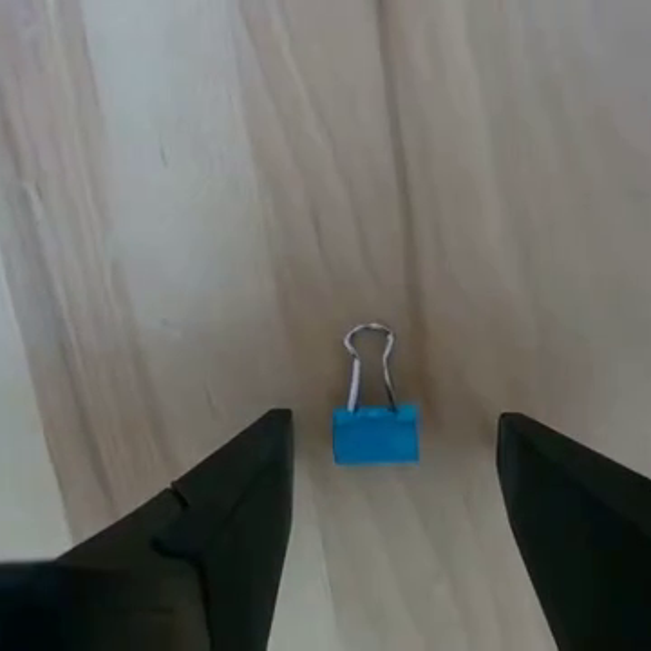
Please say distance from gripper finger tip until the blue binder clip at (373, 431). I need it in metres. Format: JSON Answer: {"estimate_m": 0.013}
